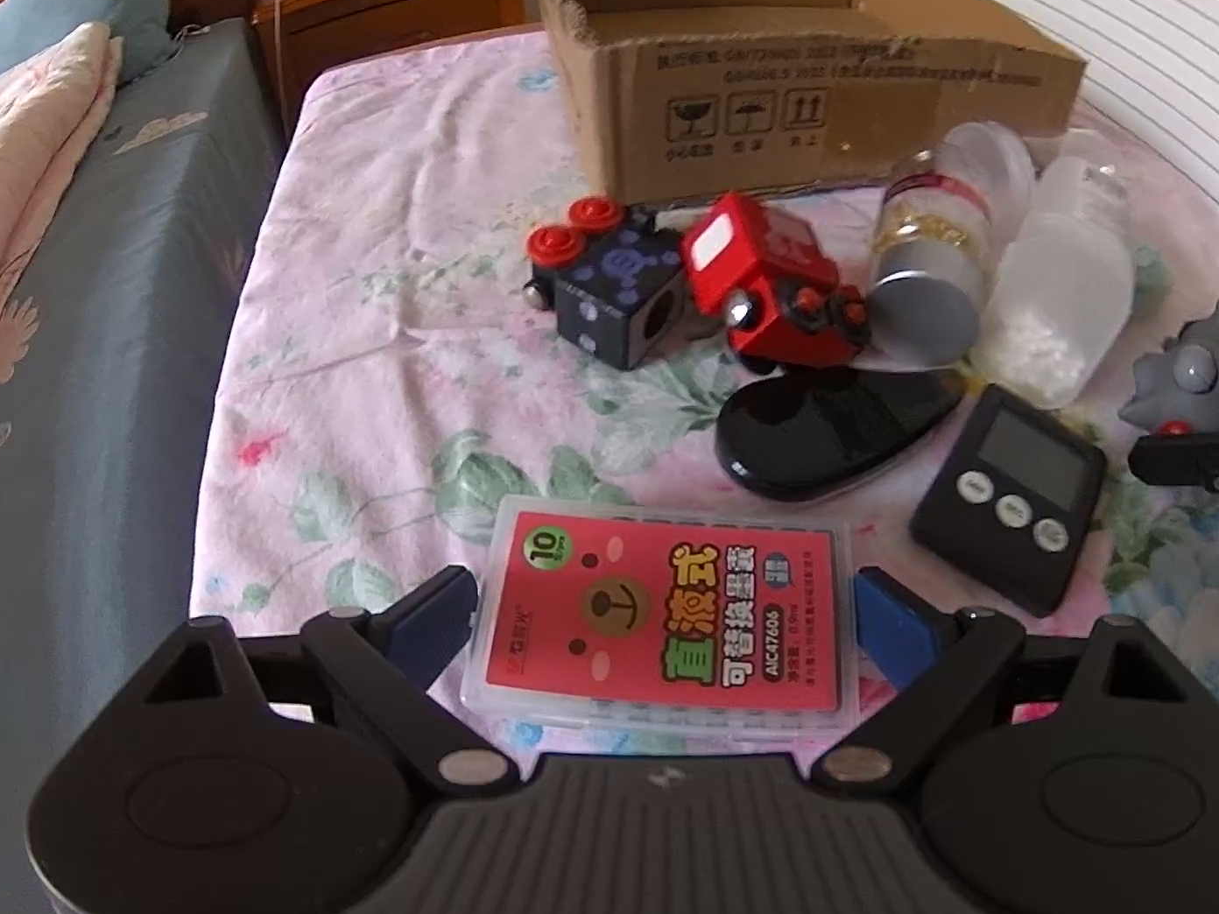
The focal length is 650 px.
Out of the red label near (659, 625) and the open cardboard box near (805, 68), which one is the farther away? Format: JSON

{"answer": "open cardboard box"}

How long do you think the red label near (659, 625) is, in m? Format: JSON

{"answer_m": 0.074}

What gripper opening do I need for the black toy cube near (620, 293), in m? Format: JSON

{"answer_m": 0.052}

